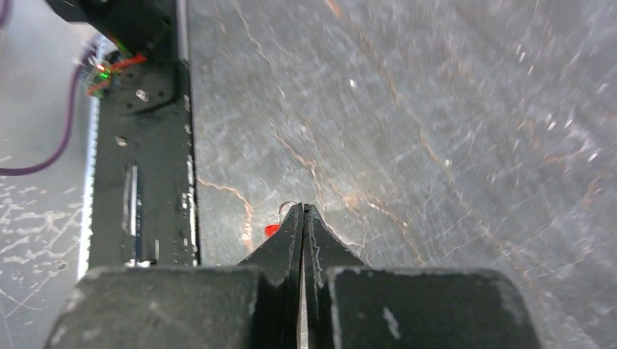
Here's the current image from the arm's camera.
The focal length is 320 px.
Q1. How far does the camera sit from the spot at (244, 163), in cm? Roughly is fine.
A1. Approx. 28 centimetres

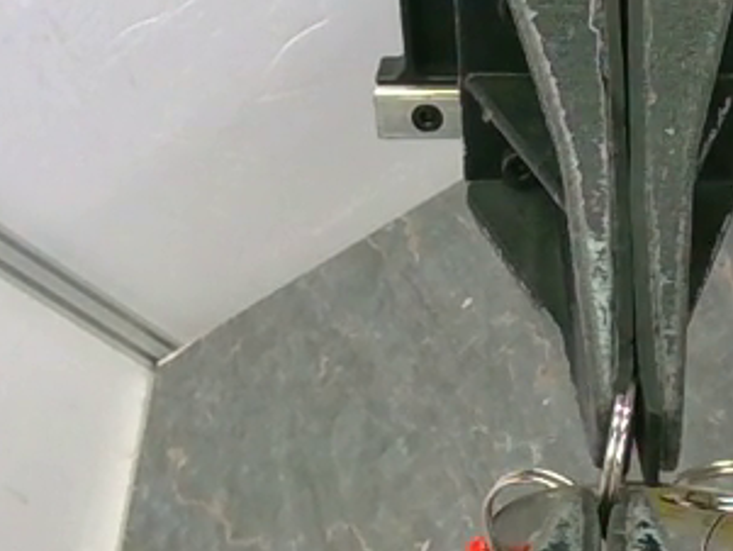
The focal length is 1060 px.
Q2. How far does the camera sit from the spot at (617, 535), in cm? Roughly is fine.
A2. Approx. 12 centimetres

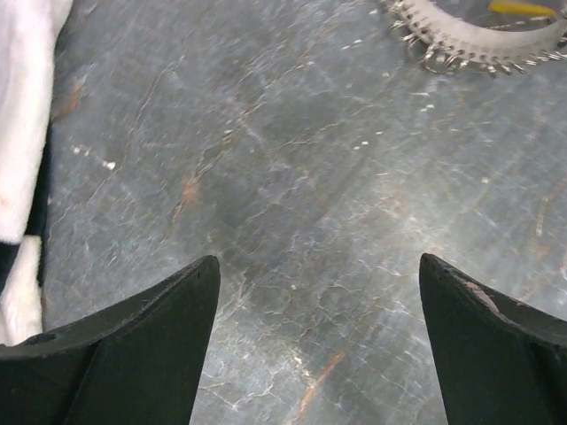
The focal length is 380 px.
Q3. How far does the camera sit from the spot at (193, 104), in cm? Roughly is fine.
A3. Approx. 28 centimetres

